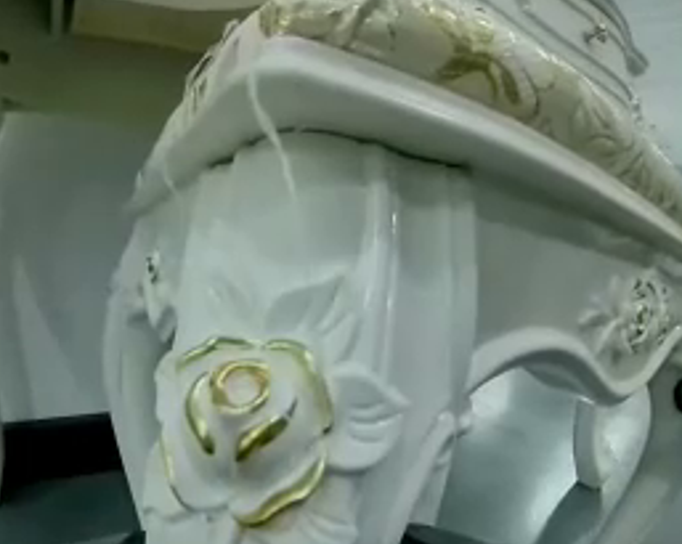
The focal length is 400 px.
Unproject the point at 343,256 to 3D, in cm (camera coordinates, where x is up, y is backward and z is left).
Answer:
(0.3, -6.8, 0.0)

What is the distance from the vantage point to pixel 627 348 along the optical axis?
0.127 m

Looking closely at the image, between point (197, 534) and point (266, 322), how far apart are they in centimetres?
3.8

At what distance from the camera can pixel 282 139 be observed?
0.239ft

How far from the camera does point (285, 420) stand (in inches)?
2.25

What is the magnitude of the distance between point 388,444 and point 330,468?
1.1cm

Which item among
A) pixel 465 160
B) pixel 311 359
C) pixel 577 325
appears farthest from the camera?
pixel 577 325

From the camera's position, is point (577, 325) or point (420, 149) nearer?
point (420, 149)

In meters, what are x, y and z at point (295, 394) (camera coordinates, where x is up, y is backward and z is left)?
(-0.019, -0.059, 0.007)

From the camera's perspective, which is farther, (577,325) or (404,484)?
(577,325)

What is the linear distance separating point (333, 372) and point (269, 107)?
0.046 metres

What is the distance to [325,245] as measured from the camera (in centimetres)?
6.9

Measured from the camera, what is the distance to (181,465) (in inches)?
2.22

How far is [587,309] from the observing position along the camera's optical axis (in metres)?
0.117

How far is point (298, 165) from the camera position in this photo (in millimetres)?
73

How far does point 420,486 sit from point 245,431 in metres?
0.034

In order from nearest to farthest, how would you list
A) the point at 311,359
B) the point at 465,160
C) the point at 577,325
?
the point at 311,359, the point at 465,160, the point at 577,325

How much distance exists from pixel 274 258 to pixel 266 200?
0.45 inches

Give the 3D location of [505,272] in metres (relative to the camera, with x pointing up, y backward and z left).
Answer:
(0.001, -0.097, -0.040)

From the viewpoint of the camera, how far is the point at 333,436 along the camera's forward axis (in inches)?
2.34

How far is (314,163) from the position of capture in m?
0.073

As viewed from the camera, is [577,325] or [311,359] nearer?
[311,359]

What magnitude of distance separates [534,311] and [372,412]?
0.210 ft
